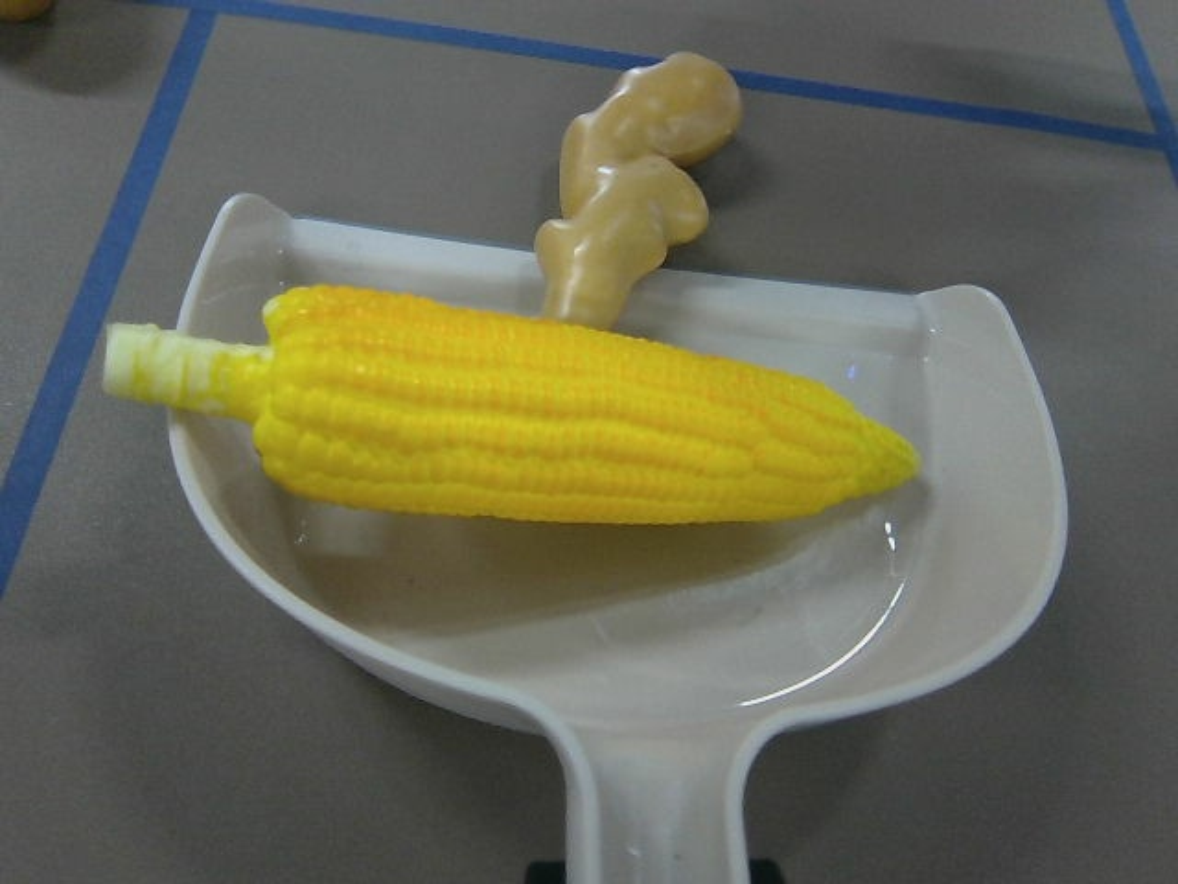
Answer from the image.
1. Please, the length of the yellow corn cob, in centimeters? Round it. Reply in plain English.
21 cm end to end.
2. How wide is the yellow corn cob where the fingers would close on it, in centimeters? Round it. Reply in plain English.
5 cm or so.
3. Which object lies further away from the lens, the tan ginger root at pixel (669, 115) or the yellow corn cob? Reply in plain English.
I think the tan ginger root.
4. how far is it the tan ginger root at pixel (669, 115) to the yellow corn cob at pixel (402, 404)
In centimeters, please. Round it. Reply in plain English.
About 17 cm.
